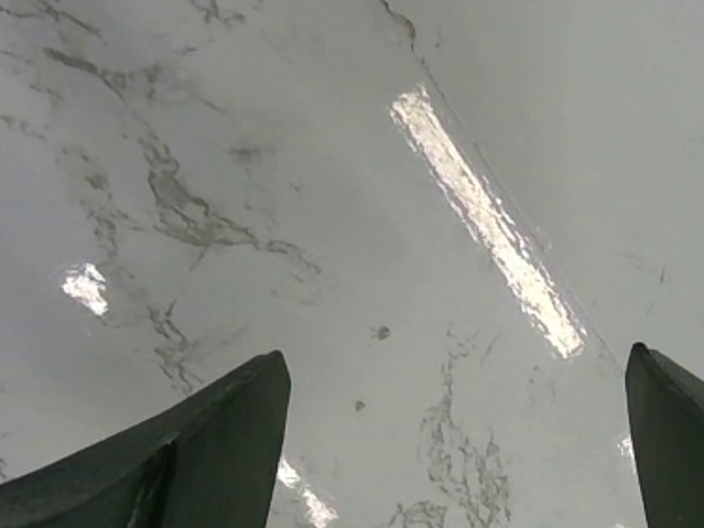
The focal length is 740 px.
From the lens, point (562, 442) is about 9.2 inches away.
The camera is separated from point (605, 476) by 9.5 inches.
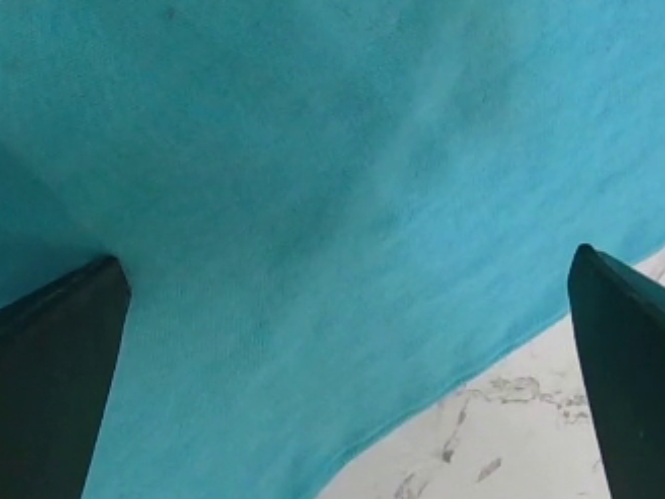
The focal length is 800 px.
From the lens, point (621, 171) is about 7.5 inches away.
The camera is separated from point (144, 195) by 5.7 inches.
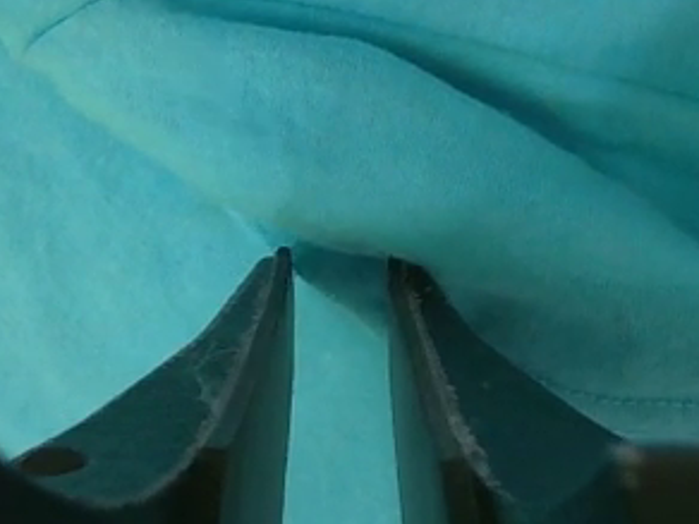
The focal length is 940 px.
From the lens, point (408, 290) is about 5.1 inches away.
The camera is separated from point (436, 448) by 3.2 inches.
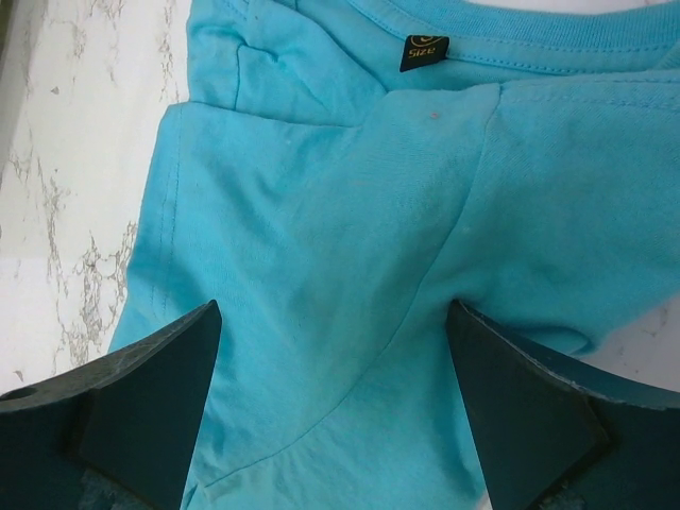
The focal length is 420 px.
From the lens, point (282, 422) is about 6.9 inches away.
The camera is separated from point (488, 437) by 4.4 inches.
